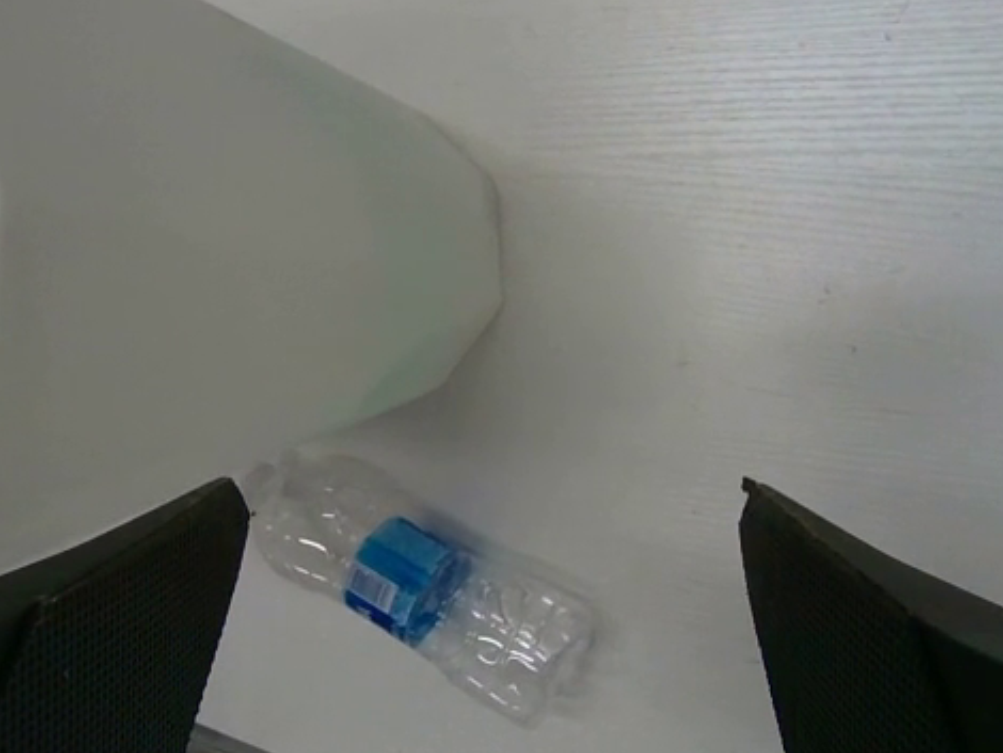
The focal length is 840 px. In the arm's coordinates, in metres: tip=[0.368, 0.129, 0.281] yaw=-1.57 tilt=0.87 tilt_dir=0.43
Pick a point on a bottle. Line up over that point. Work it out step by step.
Bottle: at (498, 626)
Spot straight below the gripper: (770, 385)
Gap right in the picture ≈ -0.141 m
Gap up in the picture ≈ -0.140 m
Picture right, in the arm's axes = (cos(yaw), sin(yaw)) = (cos(-1.57), sin(-1.57)) = (0.001, -1.000)
Picture up, in the arm's axes = (-sin(yaw), cos(yaw)) = (1.000, 0.001)
Move = gap right × picture right + gap up × picture up = -0.141 × (0.001, -1.000) + (-0.140) × (1.000, 0.001) = (-0.140, 0.141) m
Target = tip + move = (0.368, 0.129) + (-0.140, 0.141) = (0.228, 0.270) m
Length of the move = √((-0.140)² + 0.141²) = 0.199 m
Lined up before moving (within 0.02 m)? 0.199 ≥ 0.02, so no
